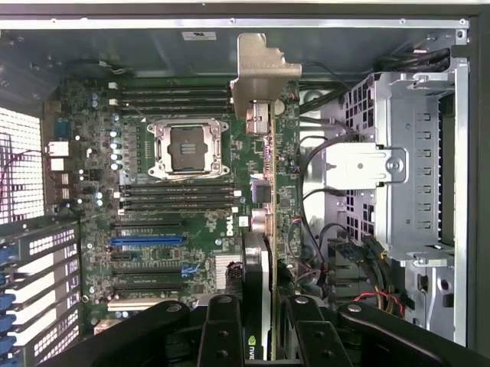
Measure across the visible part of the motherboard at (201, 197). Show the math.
True span: about 29.1 cm
Opposite edges: (64, 205), (295, 193)
Span in the image = sqrt((295 - 64)^2 + (205 - 193)^2) = 231 px
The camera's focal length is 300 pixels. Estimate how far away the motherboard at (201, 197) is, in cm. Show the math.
Distance from the camera = focal length * true span / span in the image = 300 * 29.1 / 231 = 37.8 cm
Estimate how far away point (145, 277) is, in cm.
38.9
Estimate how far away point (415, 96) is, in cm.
30.7
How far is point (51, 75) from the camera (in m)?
0.318
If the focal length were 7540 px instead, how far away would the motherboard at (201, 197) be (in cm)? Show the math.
Distance from the camera = focal length * true span / span in the image = 7540 * 29.1 / 231 = 949.8 cm
